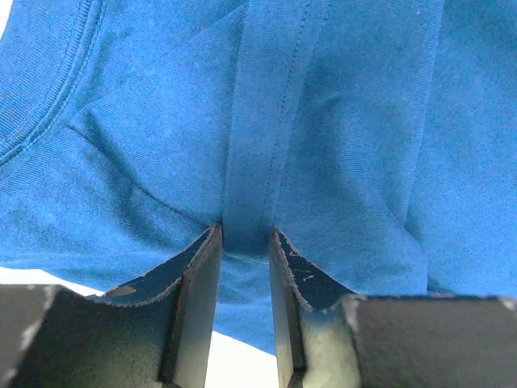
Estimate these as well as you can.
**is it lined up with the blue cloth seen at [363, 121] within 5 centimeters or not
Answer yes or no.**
No

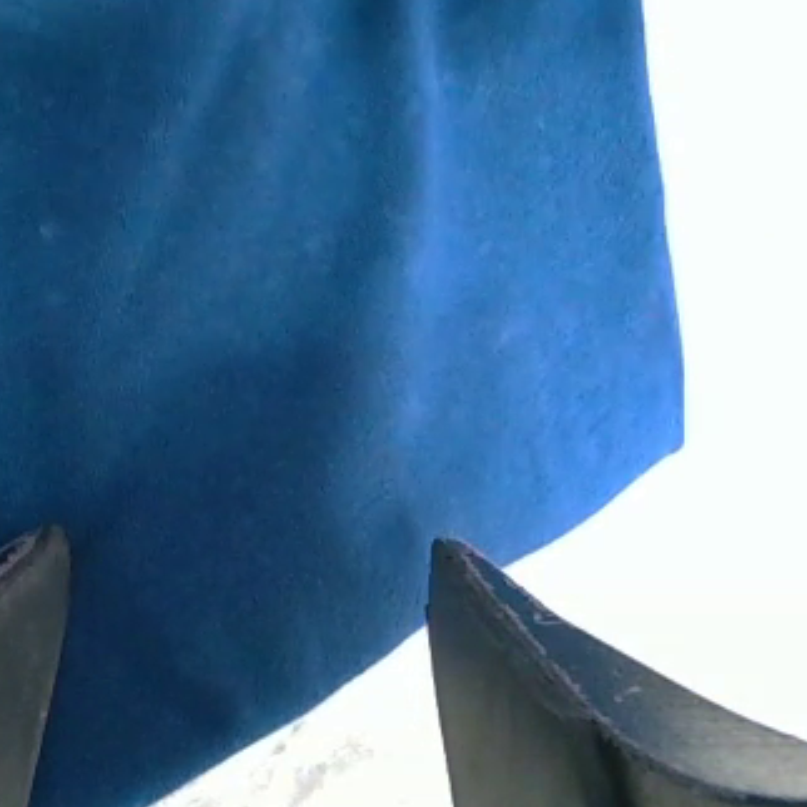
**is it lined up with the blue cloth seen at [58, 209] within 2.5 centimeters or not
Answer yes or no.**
No

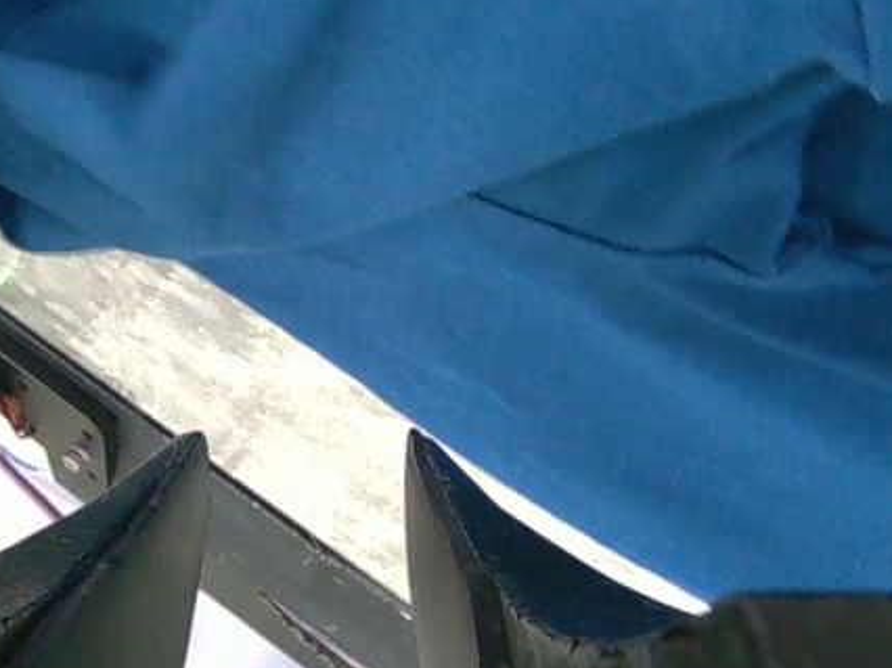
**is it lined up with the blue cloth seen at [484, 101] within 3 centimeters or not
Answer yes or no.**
No

